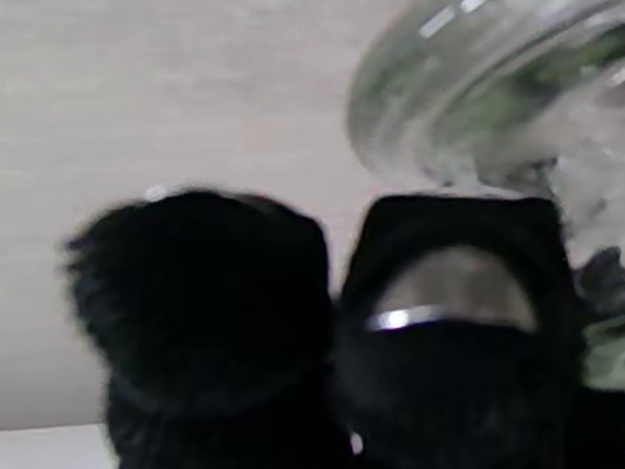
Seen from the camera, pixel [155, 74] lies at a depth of 16.1 cm.
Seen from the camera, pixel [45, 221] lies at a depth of 23.4 cm.
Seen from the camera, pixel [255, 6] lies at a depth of 13.8 cm.
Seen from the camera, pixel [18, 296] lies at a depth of 29.3 cm.
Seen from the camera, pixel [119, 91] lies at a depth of 16.8 cm.
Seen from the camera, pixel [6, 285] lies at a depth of 28.5 cm.
